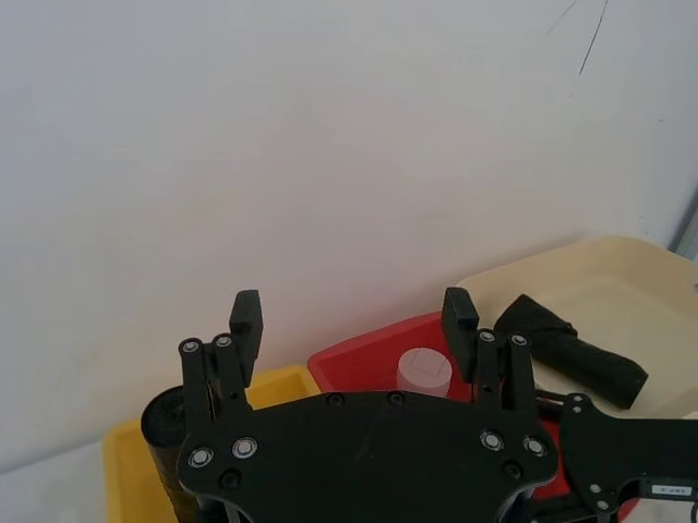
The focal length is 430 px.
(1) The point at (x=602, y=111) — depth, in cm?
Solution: Roughly 54.9cm.
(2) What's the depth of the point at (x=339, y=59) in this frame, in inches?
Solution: Roughly 14.1in.
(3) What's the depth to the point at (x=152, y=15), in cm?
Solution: Roughly 28.7cm.
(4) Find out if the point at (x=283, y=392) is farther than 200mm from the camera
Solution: Yes.
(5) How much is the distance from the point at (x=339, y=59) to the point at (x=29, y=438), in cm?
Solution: Roughly 44.1cm.
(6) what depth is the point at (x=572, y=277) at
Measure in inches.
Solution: Roughly 26.5in.
